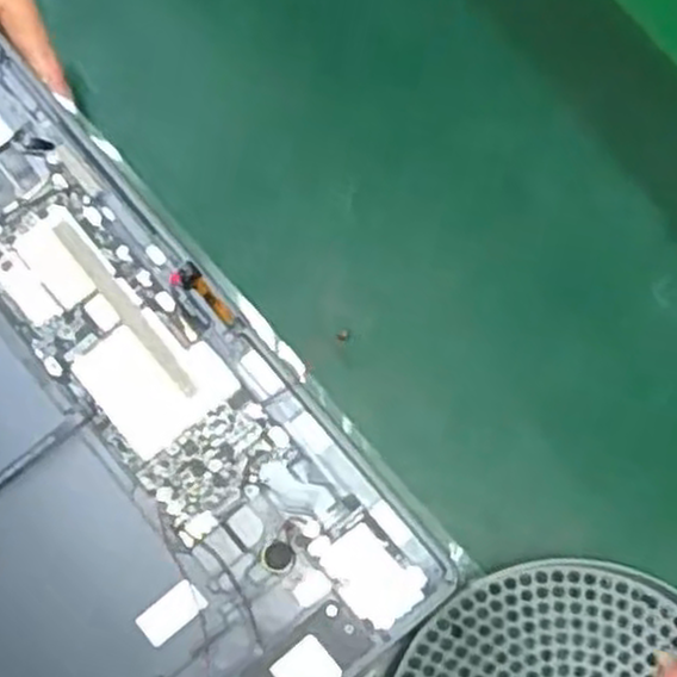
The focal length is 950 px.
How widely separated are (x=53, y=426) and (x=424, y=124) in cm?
17.0

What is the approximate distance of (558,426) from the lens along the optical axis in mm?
332

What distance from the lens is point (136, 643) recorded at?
0.278 metres

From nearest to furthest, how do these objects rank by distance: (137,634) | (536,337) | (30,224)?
(137,634), (30,224), (536,337)

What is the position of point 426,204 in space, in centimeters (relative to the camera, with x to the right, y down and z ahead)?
(3.0, -4.7, 34.7)

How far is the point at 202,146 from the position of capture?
35.1 cm

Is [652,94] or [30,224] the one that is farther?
[652,94]

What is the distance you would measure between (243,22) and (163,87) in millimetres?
39

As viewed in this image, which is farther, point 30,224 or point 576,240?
point 576,240

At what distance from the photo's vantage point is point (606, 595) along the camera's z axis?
0.304 metres

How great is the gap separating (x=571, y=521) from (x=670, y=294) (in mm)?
84

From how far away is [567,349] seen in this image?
13.22 inches

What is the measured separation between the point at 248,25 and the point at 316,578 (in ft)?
0.687

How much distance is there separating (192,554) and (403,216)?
0.466 feet

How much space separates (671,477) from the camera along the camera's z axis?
0.325m

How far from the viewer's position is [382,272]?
0.341 metres

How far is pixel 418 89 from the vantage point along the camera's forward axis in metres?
0.356

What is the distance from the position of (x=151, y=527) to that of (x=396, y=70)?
0.188m

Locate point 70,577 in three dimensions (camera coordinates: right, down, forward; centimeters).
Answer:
(-8.3, 7.4, 28.3)

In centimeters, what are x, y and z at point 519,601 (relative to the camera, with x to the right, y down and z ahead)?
(5.6, 8.3, 30.2)

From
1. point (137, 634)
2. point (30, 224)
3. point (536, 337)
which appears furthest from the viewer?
point (536, 337)

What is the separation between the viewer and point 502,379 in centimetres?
33.5
